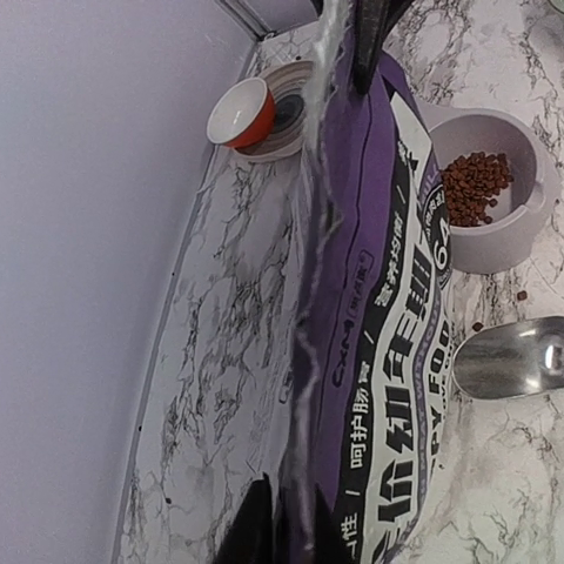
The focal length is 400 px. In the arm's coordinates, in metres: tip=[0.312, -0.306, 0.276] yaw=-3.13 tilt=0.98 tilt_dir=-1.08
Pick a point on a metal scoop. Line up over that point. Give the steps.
Metal scoop: at (544, 355)
Spot straight below the gripper: (466, 448)
Gap right in the picture ≈ 0.077 m
Gap up in the picture ≈ 0.064 m
Picture right, in the arm's axes = (cos(yaw), sin(yaw)) = (cos(-3.13), sin(-3.13)) = (-1.000, -0.012)
Picture up, in the arm's axes = (-sin(yaw), cos(yaw)) = (0.012, -1.000)
Move = gap right * picture right + gap up * picture up = 0.077 * (-1.000, -0.012) + 0.064 * (0.012, -1.000) = (-0.076, -0.065) m
Goal = tip + move = (0.312, -0.306) + (-0.076, -0.065) = (0.236, -0.371) m
Distance to move = sqrt((-0.076)^2 + (-0.065)^2) = 0.100 m
Lined up before the move (within 0.02 m)? 0.100 >= 0.02, so no
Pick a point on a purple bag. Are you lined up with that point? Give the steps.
Purple bag: at (371, 363)
Spot straight below the gripper: (466, 448)
Gap right in the picture ≈ 0.013 m (measured in the arm's xy plane; from this camera angle, the point appears left of the landing spot)
Gap up in the picture ≈ 0.039 m
Picture right, in the arm's axes = (cos(yaw), sin(yaw)) = (cos(-3.13), sin(-3.13)) = (-1.000, -0.012)
Picture up, in the arm's axes = (-sin(yaw), cos(yaw)) = (0.012, -1.000)
Move = gap right * picture right + gap up * picture up = 0.013 * (-1.000, -0.012) + 0.039 * (0.012, -1.000) = (-0.013, -0.039) m
Goal = tip + move = (0.312, -0.306) + (-0.013, -0.039) = (0.299, -0.345) m
Distance to move = sqrt((-0.013)^2 + (-0.039)^2) = 0.041 m
Lined up (within 0.02 m)? 0.041 >= 0.02, so no
